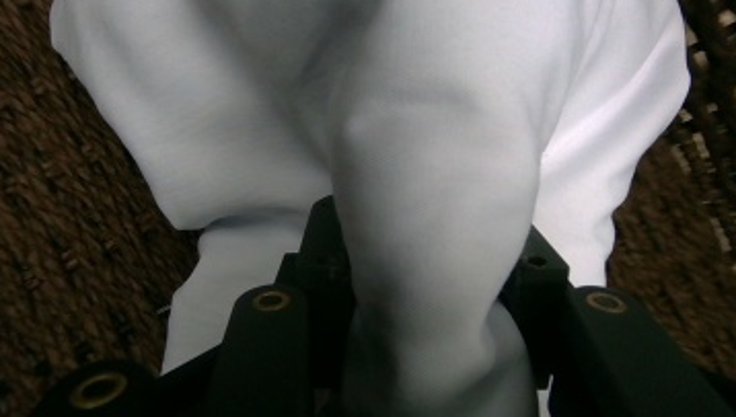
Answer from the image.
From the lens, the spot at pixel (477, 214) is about six centimetres away.
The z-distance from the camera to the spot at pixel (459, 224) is six centimetres.
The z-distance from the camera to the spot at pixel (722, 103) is fourteen centimetres.
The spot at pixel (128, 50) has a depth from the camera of ten centimetres.
